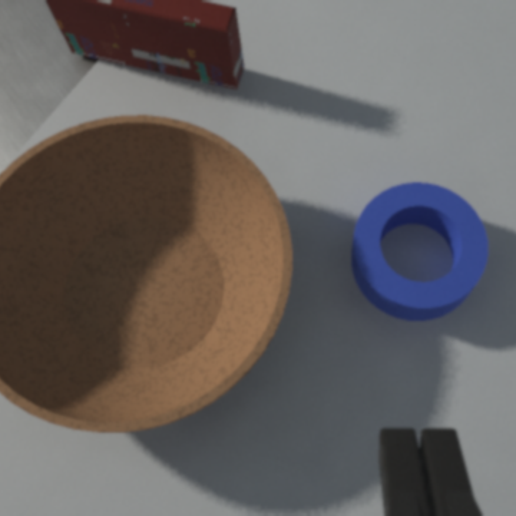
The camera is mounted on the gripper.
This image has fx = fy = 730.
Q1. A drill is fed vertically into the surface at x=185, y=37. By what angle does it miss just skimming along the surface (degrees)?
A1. 0

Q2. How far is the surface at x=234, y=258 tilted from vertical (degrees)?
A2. 54

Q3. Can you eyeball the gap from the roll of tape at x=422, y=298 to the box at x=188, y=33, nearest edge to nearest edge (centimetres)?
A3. 8.5

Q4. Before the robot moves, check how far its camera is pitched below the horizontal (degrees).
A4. 70

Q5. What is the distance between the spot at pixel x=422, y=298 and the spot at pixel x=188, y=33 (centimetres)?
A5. 14.2

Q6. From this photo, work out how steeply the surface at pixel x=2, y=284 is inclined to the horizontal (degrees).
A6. 53

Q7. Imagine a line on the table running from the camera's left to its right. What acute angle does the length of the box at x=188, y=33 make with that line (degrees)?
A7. 16

